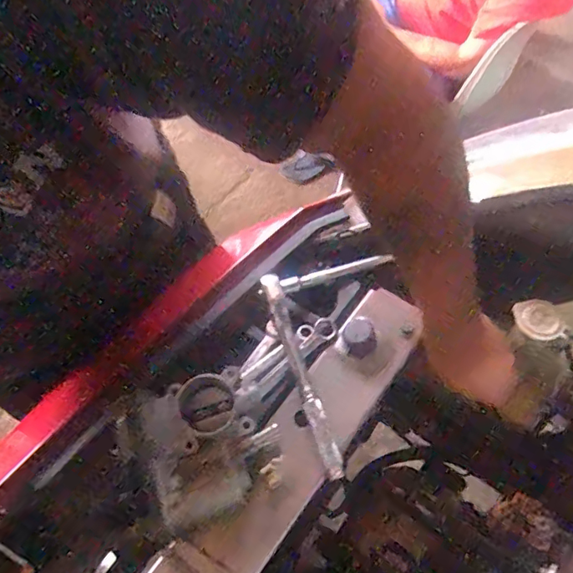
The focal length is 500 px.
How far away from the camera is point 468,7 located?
1.368 m

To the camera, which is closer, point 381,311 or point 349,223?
point 381,311

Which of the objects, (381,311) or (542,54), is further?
(542,54)

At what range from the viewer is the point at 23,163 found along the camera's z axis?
49.7cm

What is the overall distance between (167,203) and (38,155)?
0.132 meters

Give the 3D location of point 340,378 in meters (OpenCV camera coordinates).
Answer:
(0.051, 0.087, 0.472)

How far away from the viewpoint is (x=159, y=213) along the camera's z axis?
53.9cm

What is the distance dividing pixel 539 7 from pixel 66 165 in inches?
48.01

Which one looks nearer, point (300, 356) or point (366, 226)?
point (300, 356)

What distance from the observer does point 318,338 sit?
0.481 meters

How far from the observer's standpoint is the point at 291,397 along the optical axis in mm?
448

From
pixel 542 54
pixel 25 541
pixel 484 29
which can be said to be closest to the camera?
pixel 25 541

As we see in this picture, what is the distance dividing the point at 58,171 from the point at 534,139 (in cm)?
48.5

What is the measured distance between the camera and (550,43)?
7.018ft

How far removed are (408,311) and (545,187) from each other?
0.178 meters

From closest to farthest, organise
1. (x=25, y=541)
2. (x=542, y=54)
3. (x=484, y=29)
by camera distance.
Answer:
(x=25, y=541) < (x=484, y=29) < (x=542, y=54)

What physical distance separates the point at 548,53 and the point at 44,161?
7.620 ft

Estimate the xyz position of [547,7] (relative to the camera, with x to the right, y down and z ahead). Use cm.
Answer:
(62.5, -66.9, 119.9)

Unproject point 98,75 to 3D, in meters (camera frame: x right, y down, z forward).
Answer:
(-0.183, -0.206, 0.488)

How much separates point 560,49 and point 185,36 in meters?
2.187

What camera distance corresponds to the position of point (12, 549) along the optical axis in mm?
403

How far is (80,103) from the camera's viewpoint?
0.495 meters

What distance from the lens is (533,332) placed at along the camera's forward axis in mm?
479
